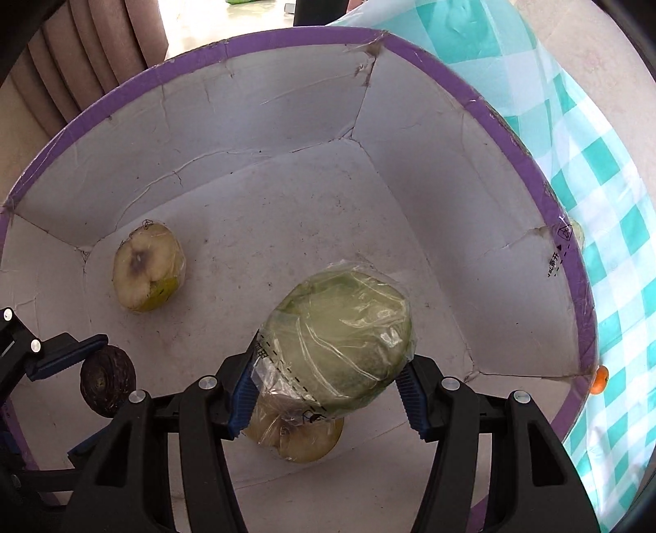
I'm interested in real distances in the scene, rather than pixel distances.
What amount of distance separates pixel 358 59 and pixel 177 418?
21.3 cm

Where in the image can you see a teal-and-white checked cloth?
(607, 185)

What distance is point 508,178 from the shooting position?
0.107 m

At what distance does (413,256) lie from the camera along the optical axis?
19.2 cm

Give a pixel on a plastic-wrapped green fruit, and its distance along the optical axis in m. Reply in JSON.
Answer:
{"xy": [340, 328], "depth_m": 0.089}

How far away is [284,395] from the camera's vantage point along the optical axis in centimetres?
8.1

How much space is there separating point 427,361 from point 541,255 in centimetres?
9.2

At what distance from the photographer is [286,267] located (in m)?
0.179

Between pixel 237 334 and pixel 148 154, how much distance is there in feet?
0.478

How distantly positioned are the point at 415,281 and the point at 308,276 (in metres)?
0.082

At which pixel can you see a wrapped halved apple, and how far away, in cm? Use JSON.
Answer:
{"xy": [148, 267], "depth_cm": 13.4}

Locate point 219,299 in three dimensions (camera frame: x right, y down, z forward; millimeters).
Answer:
(-79, 19, 168)

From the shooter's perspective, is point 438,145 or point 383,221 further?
point 383,221

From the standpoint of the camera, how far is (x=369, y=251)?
189mm

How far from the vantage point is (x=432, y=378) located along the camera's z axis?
82 mm

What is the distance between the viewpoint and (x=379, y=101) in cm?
15.6

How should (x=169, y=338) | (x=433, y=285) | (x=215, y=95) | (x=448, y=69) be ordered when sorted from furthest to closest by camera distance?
(x=433, y=285) → (x=169, y=338) → (x=215, y=95) → (x=448, y=69)

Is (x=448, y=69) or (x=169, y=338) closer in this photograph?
(x=448, y=69)

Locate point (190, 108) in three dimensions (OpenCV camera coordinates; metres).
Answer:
(-0.090, -0.105, 0.119)

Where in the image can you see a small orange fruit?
(600, 379)

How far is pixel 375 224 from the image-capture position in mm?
195
